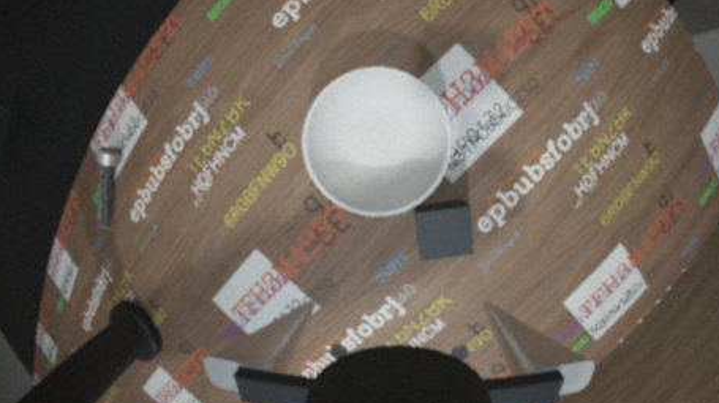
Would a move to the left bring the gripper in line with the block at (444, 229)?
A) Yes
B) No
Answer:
B)
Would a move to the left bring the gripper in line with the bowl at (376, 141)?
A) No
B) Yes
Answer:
B)
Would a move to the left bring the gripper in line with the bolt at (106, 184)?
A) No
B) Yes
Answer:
B)
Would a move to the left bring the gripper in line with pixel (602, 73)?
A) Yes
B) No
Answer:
B)
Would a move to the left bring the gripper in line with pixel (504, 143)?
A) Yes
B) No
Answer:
B)
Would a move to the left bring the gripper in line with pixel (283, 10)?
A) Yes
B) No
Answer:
A)
